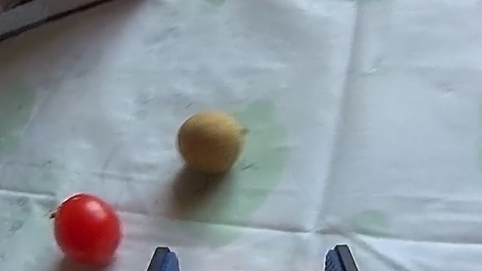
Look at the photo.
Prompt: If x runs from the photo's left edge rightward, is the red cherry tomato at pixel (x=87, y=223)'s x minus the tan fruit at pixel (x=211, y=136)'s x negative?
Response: yes

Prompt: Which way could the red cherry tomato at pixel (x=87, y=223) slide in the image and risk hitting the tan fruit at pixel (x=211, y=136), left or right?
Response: right

